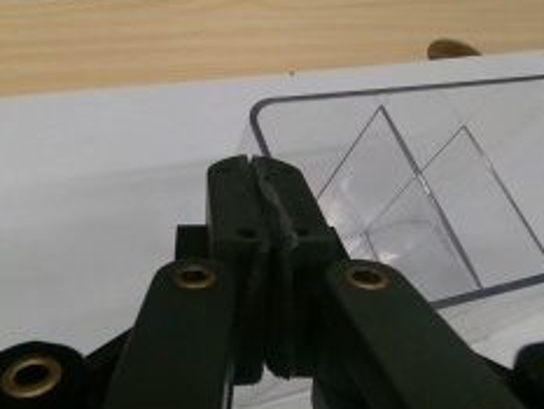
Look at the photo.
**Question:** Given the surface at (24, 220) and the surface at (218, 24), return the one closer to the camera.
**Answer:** Going with the surface at (24, 220).

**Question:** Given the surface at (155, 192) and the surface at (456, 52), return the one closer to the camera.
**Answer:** Going with the surface at (155, 192).

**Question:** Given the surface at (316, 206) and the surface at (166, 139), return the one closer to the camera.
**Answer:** Going with the surface at (316, 206).

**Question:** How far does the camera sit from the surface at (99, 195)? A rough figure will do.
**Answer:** 9 inches.

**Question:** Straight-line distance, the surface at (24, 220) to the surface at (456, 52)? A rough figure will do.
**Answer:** Estimated: 12 inches.

